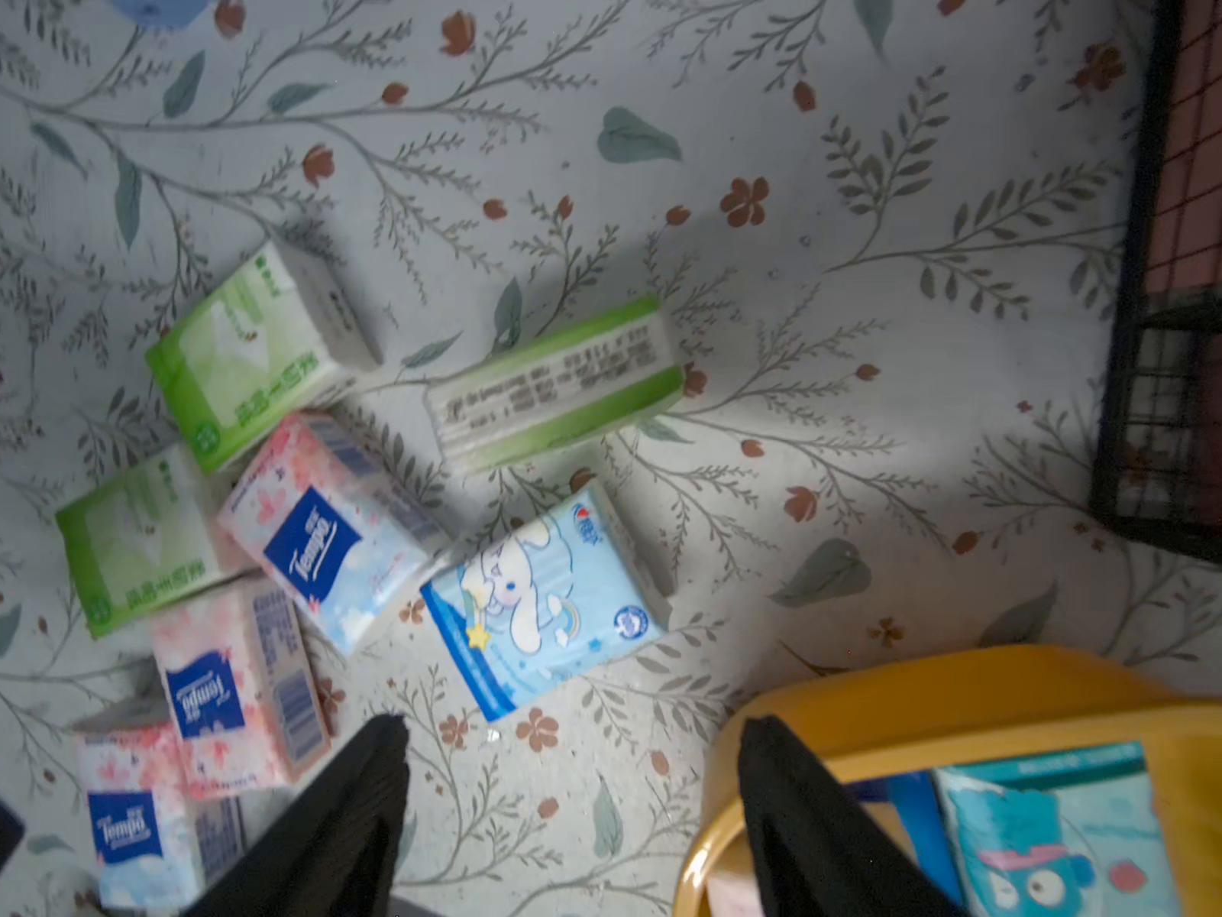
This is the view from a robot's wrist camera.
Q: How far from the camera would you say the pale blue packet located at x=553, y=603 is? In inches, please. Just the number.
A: 6.8
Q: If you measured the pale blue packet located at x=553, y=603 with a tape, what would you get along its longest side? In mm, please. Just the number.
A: 74
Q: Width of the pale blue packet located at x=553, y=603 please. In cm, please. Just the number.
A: 5.0
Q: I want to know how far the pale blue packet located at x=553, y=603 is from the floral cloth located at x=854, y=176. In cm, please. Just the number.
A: 17.2
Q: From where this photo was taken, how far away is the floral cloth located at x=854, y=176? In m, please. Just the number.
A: 0.178
